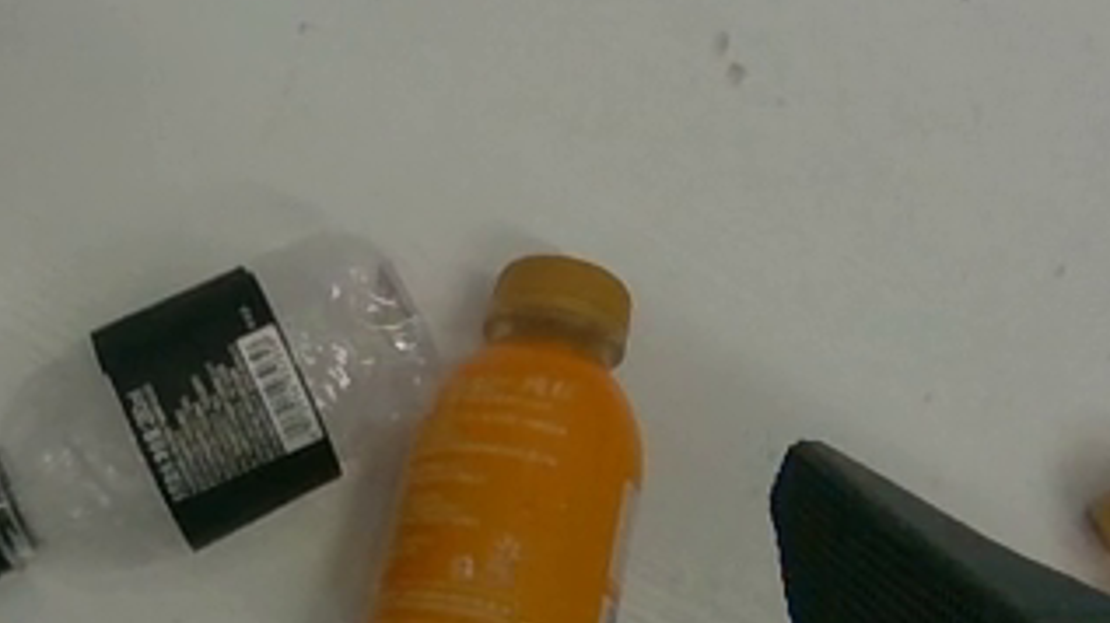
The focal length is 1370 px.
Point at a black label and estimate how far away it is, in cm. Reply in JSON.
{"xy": [204, 376], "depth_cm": 32.5}
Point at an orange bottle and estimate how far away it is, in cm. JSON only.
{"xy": [498, 586], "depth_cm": 32.9}
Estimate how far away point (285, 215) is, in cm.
39.8
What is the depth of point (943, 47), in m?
0.470
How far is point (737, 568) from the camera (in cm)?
41.4
